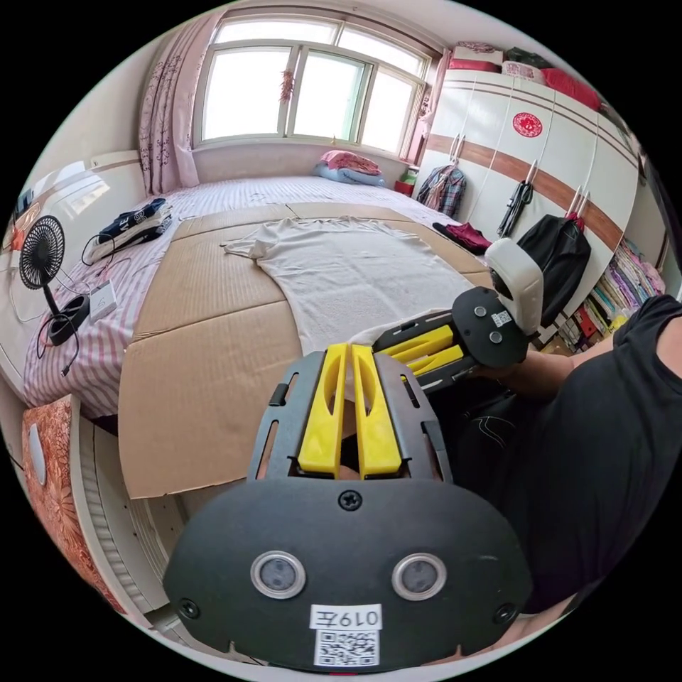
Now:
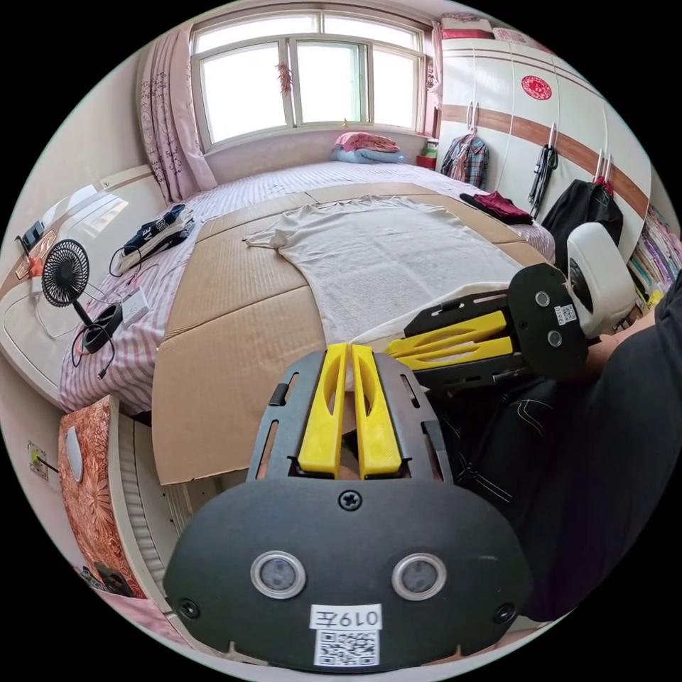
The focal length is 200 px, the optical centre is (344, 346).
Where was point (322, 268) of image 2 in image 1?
[300, 285]
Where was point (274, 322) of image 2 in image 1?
[250, 335]
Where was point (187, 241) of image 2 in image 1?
[162, 238]
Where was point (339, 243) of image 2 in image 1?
[317, 261]
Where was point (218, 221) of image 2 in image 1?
[196, 221]
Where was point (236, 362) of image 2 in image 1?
[210, 373]
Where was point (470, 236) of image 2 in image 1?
[440, 265]
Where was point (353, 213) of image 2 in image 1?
[332, 232]
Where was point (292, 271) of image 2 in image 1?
[270, 284]
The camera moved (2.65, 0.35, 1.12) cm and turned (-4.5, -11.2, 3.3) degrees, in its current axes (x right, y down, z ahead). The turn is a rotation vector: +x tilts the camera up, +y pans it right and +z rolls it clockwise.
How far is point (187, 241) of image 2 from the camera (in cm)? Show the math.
In image 1: (162, 238)
Lens distortion: too large to triangulate
Estimated depth ~ 71.7 cm
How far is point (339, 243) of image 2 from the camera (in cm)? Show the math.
In image 1: (317, 261)
Lens distortion: too large to triangulate
Estimated depth ~ 51.5 cm
